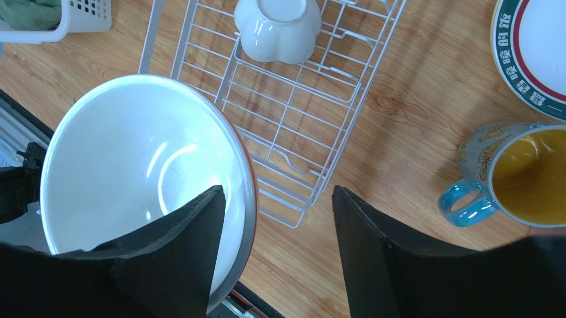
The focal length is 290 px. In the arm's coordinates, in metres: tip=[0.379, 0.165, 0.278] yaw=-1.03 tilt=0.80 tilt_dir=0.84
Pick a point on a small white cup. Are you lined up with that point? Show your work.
Small white cup: at (277, 23)
Spot straight below the gripper: (278, 190)
Gap right in the picture ≈ -0.044 m
Gap up in the picture ≈ 0.133 m
Picture right, in the arm's axes = (cos(yaw), sin(yaw)) = (cos(-1.03), sin(-1.03)) = (0.515, -0.857)
Picture up, in the arm's axes = (-sin(yaw), cos(yaw)) = (0.857, 0.515)
Move = gap right * picture right + gap up * picture up = -0.044 * (0.515, -0.857) + 0.133 * (0.857, 0.515) = (0.091, 0.106) m
Target = tip + move = (0.379, 0.165) + (0.091, 0.106) = (0.470, 0.271) m
Length of the move = sqrt(0.091^2 + 0.106^2) = 0.140 m
Lined up (within 0.02 m)? 0.140 >= 0.02, so no
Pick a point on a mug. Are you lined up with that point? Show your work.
Mug: at (522, 187)
Spot straight below the gripper: (278, 190)
Gap right in the picture ≈ 0.212 m
Gap up in the picture ≈ -0.039 m
Picture right, in the arm's axes = (cos(yaw), sin(yaw)) = (cos(-1.03), sin(-1.03)) = (0.515, -0.857)
Picture up, in the arm's axes = (-sin(yaw), cos(yaw)) = (0.857, 0.515)
Move = gap right * picture right + gap up * picture up = 0.212 * (0.515, -0.857) + (-0.039) * (0.857, 0.515) = (0.076, -0.202) m
Target = tip + move = (0.379, 0.165) + (0.076, -0.202) = (0.455, -0.037) m
Length of the move = sqrt(0.076^2 + (-0.202)^2) = 0.216 m
Lined up (within 0.02 m)? 0.216 >= 0.02, so no
